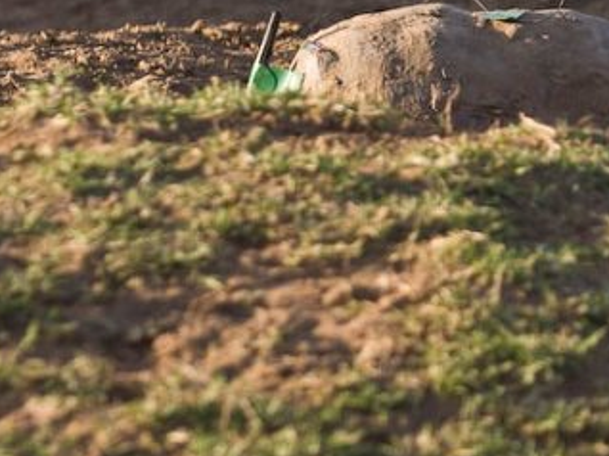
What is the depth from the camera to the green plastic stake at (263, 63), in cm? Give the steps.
Edges: (280, 12), (252, 91)
Physical span across the view: about 19.1 cm
Span in the image = sqrt((280 - 252)^2 + (91 - 12)^2) = 84 px
Focal length: about 4280 px
Distance from the camera = focal length * physical span / span in the image = 4280 * 19.1 / 84 = 973.2 cm
